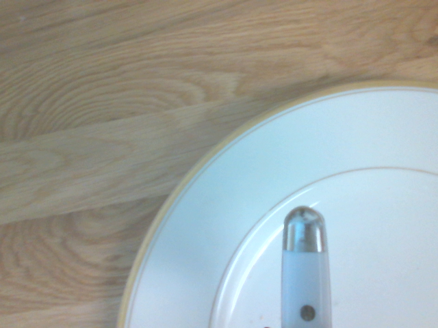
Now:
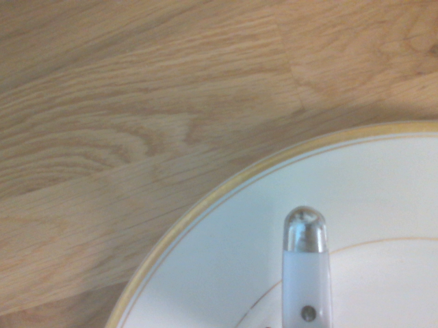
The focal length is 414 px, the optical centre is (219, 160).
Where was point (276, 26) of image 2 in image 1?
[314, 15]
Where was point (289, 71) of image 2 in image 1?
[320, 48]
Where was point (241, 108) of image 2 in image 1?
[280, 72]
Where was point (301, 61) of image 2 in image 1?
[330, 41]
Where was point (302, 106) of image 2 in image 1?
[327, 74]
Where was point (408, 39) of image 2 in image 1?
[414, 32]
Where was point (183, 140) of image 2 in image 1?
[233, 91]
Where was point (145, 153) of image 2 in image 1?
[204, 98]
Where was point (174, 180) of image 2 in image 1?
[223, 119]
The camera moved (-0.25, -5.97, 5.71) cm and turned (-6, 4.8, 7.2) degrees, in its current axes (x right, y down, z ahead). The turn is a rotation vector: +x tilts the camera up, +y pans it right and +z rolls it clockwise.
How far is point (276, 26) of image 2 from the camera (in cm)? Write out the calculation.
In image 1: (314, 15)
Lens distortion: small
Without the rotation = (314, 15) rotated by (6, -4.8, -7.2) degrees = (259, -42)
Disparity in y = -42 - 26 = -68 px
Pixels from centre = -42 - 160 = -202 px
Depth = (focal length * move down - pixels from centre * move ahead) / disparity = (414 * (-5.97) - (-202) * 5.71) / (-68) = (-2471.58 - (-1153.42)) / (-68) = -1318.16 / (-68) = 19.4 cm
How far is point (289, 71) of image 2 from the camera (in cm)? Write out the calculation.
In image 1: (320, 48)
Lens distortion: small
Without the rotation = (320, 48) rotated by (6, -4.8, -7.2) degrees = (269, -8)
Disparity in y = -8 - 71 = -79 px
Pixels from centre = -8 - 160 = -168 px
Depth = (focal length * move down - pixels from centre * move ahead) / disparity = (414 * (-5.97) - (-168) * 5.71) / (-79) = (-2471.58 - (-959.28)) / (-79) = -1512.3 / (-79) = 19.1 cm
